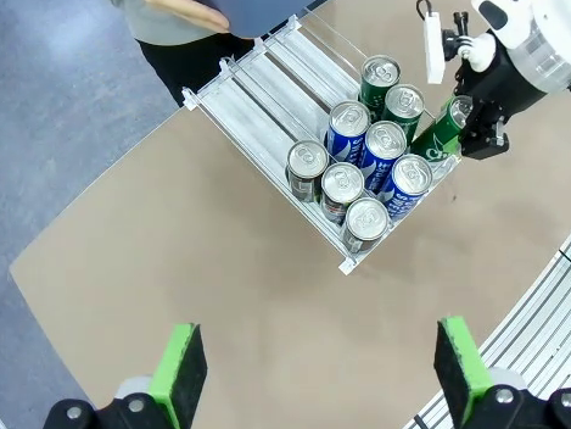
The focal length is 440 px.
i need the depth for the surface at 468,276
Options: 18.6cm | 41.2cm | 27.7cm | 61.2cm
61.2cm
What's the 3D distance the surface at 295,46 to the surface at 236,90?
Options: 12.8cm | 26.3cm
12.8cm
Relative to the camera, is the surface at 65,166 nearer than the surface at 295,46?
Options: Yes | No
No
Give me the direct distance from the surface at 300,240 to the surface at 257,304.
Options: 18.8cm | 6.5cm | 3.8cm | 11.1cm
11.1cm
